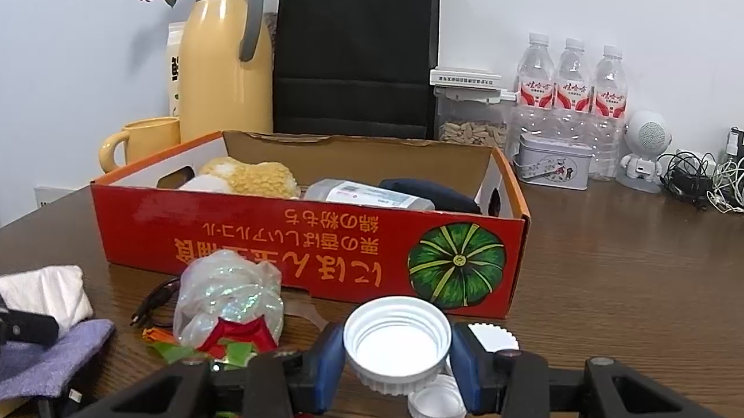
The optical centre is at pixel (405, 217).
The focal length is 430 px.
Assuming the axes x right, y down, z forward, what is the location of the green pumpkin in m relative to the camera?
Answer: (0.036, 0.016, 0.254)
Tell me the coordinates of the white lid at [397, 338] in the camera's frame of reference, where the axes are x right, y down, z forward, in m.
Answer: (0.000, 0.036, 0.144)
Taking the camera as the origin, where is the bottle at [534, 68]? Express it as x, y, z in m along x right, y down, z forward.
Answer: (0.223, -0.268, 0.634)
